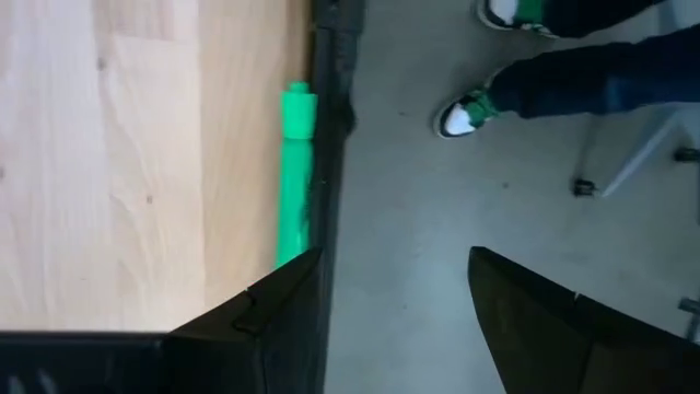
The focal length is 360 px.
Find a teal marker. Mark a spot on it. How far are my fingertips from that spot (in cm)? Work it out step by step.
Where the fingertips would meet: at (386, 262), depth ≈ 11.0 cm
Teal marker: at (298, 99), depth ≈ 17.7 cm
Forward = object depth − fingertip depth = 17.7 − 11.0 = 6.7 cm
Right of the fingertips ≈ -3.8 cm
Down from the fingertips ≈ -7.0 cm
Straight-line distance = √(forward² + right² + down²) = √(6.7² + (-3.8)² + (-7.0)²) = 10.4 cm
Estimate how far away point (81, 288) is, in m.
0.193
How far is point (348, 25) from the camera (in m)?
0.160
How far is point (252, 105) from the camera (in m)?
0.185
